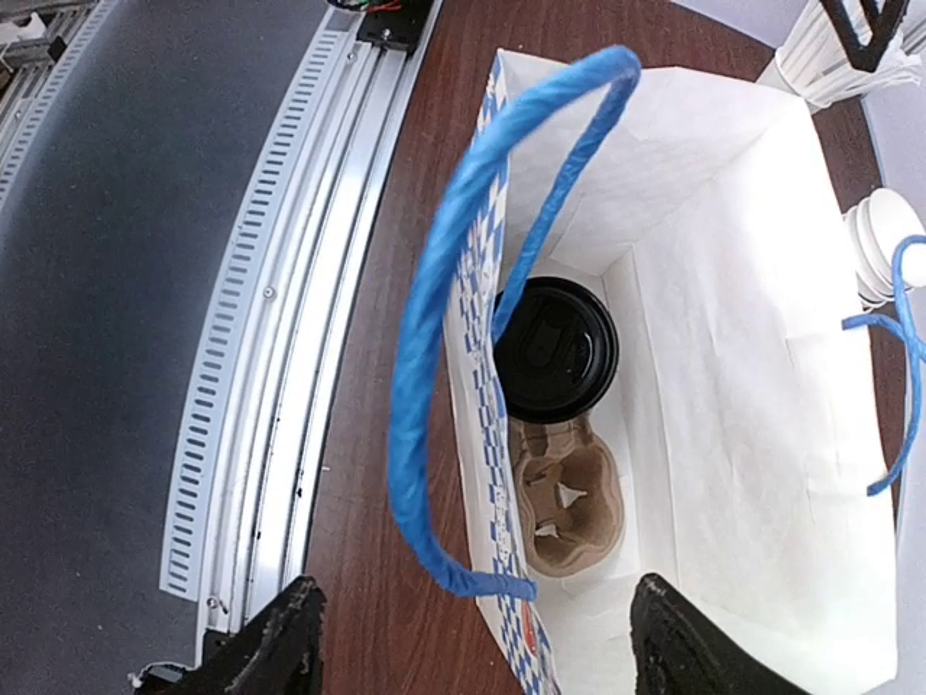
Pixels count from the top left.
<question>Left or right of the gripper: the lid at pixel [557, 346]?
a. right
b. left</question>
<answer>a.</answer>
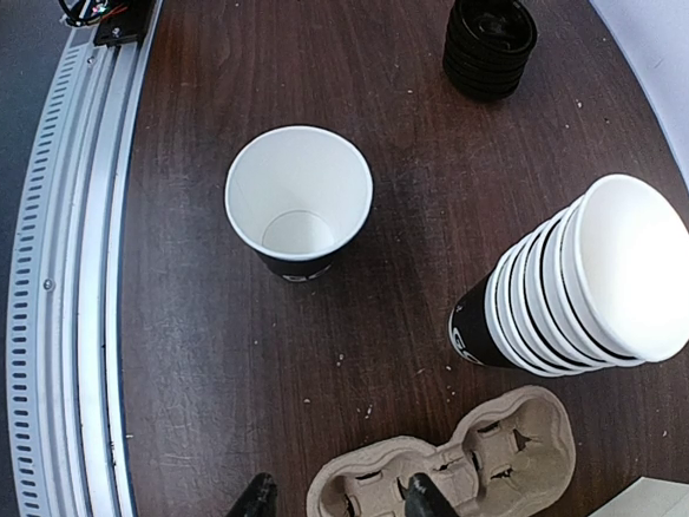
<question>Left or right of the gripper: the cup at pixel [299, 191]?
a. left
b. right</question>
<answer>a.</answer>
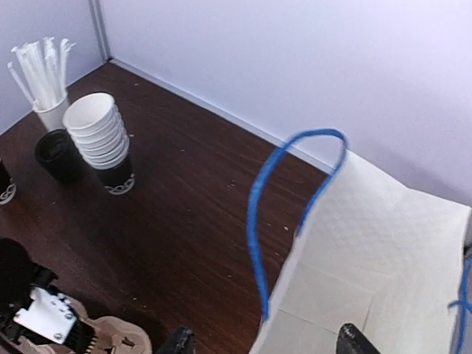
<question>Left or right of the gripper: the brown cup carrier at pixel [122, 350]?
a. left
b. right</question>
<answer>a.</answer>
